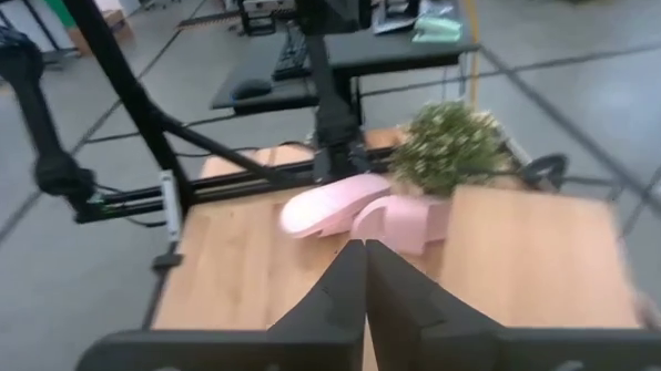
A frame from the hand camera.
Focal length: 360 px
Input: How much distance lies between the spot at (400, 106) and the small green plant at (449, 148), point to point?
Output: about 2.30 m
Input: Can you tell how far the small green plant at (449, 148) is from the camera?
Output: about 0.57 m
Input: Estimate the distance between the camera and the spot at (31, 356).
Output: about 1.61 m
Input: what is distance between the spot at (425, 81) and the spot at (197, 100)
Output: about 2.04 m
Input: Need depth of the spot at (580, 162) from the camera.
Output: about 2.00 m
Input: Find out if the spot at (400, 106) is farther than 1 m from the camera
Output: yes
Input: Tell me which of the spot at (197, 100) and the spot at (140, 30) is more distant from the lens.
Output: the spot at (140, 30)
